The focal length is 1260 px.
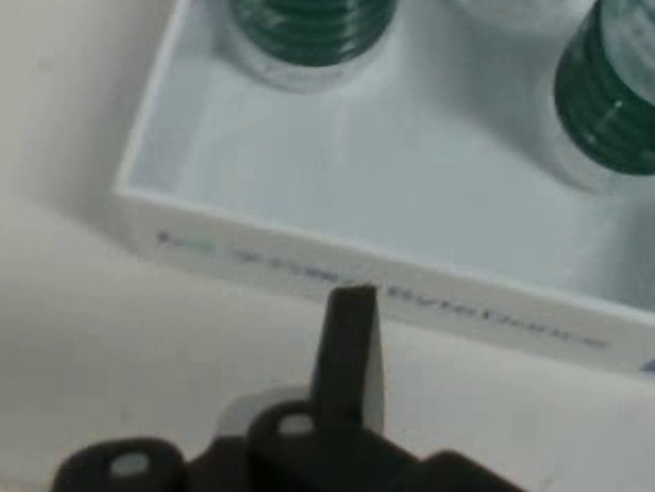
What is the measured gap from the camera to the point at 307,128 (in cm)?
45.6

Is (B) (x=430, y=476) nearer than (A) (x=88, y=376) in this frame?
Yes

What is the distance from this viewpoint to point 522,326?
0.41 meters

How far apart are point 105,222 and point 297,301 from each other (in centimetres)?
7.2

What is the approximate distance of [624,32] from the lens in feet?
1.16

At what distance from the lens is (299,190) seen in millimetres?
451

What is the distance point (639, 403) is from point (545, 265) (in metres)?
0.06

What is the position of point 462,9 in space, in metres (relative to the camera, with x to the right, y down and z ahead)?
(0.050, -0.089, 0.469)

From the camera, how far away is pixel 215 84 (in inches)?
18.06

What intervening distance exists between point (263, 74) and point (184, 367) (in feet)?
0.35

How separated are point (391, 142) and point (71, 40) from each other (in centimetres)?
12.1

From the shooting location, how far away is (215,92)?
1.503 feet

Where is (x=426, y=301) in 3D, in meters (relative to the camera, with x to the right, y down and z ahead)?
(0.032, 0.018, 0.405)

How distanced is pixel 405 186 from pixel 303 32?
0.08 m

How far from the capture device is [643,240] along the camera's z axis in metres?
0.45

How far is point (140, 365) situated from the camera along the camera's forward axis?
43.7 centimetres

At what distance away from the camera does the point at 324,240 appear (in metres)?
0.37

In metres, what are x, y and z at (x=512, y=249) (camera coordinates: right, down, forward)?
(0.066, 0.001, 0.449)

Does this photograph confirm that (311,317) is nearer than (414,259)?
No

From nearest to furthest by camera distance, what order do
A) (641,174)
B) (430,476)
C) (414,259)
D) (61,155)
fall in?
(430,476) → (414,259) → (641,174) → (61,155)

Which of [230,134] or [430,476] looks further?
[230,134]

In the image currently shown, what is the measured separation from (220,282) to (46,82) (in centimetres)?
9.6

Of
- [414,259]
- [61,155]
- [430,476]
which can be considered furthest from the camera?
[61,155]
